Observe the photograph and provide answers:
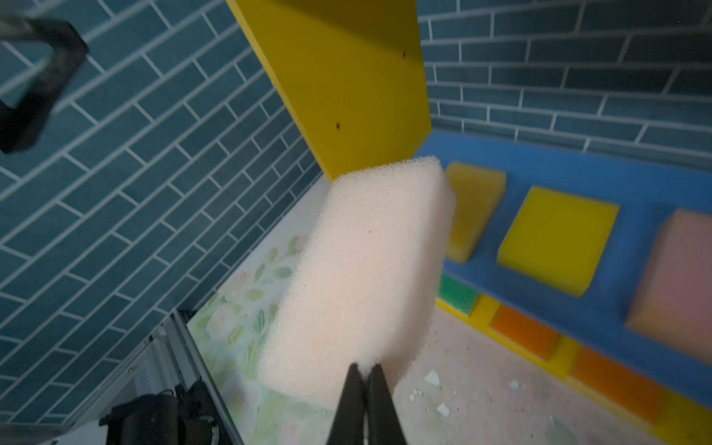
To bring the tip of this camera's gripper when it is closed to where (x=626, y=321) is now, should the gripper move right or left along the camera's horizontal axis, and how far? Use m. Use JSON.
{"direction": "right", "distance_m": 0.211}

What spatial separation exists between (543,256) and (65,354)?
80.3cm

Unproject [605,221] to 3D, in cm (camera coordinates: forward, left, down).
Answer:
(22.4, -21.7, -1.0)

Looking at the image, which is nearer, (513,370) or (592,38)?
(513,370)

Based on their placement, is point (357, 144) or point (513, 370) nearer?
point (357, 144)

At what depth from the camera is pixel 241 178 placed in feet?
1.98

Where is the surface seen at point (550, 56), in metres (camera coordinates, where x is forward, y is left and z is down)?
(0.417, -0.313, -0.275)

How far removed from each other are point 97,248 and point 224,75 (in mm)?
388

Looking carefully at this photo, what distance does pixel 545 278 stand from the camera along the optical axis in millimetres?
229

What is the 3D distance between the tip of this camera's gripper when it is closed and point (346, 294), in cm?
3.2

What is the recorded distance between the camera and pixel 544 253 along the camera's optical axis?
228mm

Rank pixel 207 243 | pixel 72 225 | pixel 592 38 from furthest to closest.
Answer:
pixel 207 243
pixel 72 225
pixel 592 38

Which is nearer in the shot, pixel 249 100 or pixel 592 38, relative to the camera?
pixel 592 38

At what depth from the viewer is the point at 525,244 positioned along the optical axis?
238 millimetres

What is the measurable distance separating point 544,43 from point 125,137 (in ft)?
2.37

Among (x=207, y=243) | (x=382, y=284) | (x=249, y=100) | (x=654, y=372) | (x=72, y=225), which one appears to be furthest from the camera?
(x=207, y=243)

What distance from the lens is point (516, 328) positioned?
0.33 meters

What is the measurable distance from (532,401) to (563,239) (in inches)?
8.01

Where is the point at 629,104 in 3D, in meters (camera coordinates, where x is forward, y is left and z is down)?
(0.396, -0.423, -0.193)

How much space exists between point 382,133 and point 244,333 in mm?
439

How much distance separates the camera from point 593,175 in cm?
27.9

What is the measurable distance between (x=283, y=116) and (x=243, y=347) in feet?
1.63

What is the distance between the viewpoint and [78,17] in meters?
0.36

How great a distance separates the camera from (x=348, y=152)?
29.6 centimetres

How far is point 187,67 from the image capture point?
462mm

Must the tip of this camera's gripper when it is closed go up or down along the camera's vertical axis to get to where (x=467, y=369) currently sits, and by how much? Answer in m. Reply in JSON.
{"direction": "down", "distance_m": 0.125}

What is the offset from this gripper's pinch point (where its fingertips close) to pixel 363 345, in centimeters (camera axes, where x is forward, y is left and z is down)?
(0.2, -0.1, -1.0)
